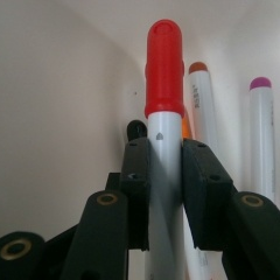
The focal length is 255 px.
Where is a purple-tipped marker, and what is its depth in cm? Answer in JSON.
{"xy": [261, 134], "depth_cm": 17.0}
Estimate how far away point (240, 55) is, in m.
0.191
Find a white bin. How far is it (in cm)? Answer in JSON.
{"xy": [26, 117], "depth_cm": 9.1}
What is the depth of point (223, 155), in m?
0.186
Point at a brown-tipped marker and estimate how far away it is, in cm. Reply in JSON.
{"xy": [202, 105], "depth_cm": 19.2}
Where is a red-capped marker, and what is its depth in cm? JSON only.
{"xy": [163, 117], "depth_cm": 10.3}
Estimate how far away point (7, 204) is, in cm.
7.2
